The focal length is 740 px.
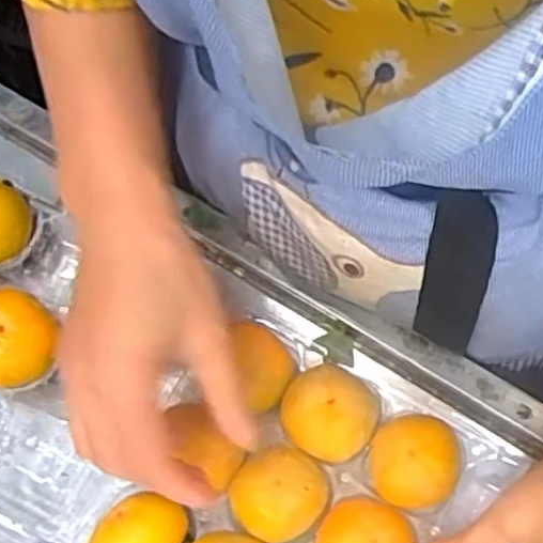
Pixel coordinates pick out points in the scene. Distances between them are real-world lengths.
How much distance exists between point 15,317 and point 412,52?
10.48 inches

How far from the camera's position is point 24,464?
0.436 metres

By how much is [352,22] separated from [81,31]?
13.0cm

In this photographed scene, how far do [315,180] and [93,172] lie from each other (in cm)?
9.3

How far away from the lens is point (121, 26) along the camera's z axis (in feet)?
1.123

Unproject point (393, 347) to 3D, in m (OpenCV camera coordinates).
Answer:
(0.071, 0.044, 0.417)

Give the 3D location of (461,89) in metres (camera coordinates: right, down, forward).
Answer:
(0.051, -0.048, 0.197)

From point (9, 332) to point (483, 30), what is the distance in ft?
0.992

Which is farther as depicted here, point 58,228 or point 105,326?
point 58,228

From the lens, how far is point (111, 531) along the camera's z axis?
384mm

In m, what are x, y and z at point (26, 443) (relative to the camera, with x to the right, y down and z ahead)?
(-0.138, 0.100, 0.441)

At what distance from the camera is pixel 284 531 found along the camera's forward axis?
14.43 inches

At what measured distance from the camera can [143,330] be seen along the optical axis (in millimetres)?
319

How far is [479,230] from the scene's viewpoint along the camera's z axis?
1.052 ft

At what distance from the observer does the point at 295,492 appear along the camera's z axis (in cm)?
37.1

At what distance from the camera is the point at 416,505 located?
0.370 meters

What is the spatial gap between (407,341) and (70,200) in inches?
7.51

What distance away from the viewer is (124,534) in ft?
1.236

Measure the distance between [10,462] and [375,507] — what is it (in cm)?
21.1
